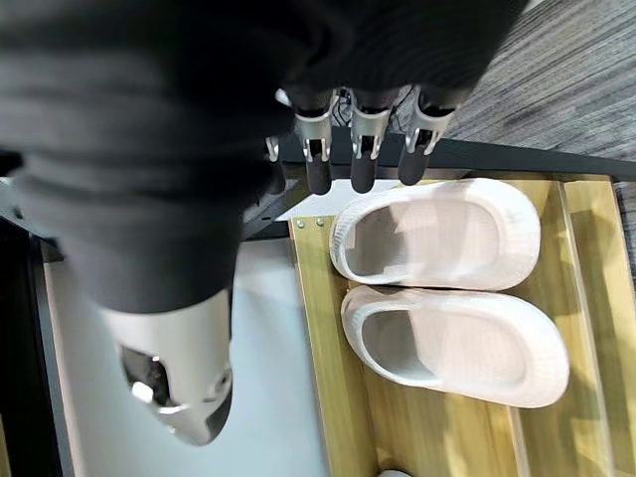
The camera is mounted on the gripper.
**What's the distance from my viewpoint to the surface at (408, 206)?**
approximately 0.279 meters

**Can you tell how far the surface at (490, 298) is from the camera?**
approximately 0.224 meters

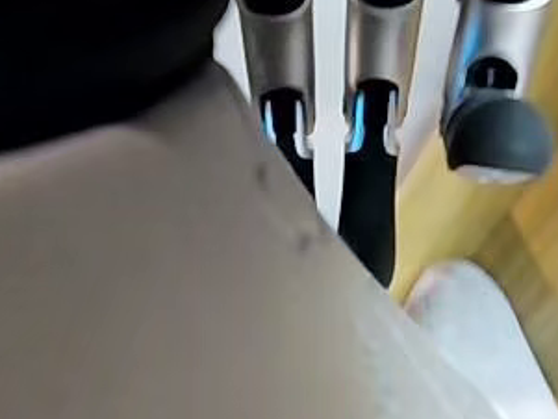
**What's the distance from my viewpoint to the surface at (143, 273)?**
approximately 0.074 meters

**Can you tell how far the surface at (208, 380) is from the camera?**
approximately 0.073 meters

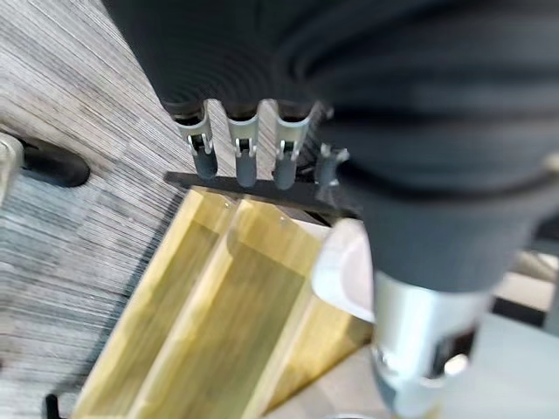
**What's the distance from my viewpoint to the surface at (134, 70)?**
approximately 0.504 meters

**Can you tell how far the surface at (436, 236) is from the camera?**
approximately 0.057 meters

